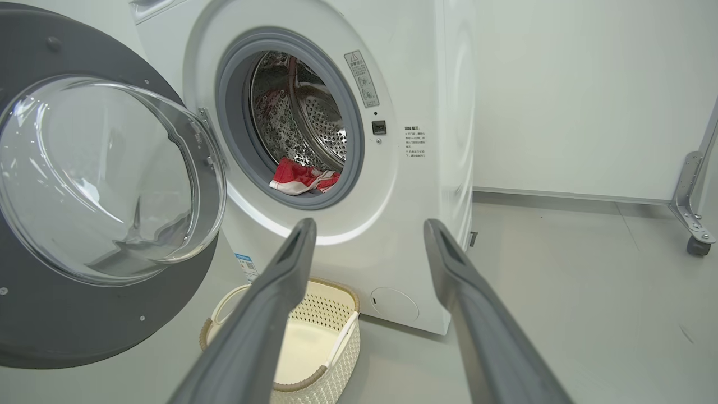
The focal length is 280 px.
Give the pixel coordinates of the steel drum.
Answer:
[314,113]

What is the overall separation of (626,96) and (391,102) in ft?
2.649

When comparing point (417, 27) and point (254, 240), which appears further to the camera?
point (254, 240)

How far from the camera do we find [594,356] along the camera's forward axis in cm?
55.7

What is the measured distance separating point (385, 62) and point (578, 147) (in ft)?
2.725

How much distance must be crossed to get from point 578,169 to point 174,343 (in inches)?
52.83

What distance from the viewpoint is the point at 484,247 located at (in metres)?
0.920

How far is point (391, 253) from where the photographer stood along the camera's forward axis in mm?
553

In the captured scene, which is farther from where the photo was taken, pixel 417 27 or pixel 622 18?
pixel 622 18

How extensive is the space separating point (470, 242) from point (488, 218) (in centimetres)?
18.6

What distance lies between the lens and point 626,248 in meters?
0.813

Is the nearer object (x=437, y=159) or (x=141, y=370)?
(x=437, y=159)

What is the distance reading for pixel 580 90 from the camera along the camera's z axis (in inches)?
31.07

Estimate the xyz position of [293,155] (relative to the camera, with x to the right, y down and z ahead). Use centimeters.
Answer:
(-17.3, -17.6, 73.0)

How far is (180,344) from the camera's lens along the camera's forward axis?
742mm

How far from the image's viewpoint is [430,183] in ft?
1.441

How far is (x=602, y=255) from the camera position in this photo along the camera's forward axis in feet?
2.653

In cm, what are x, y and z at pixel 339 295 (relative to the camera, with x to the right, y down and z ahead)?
(-4.7, 17.2, 64.6)
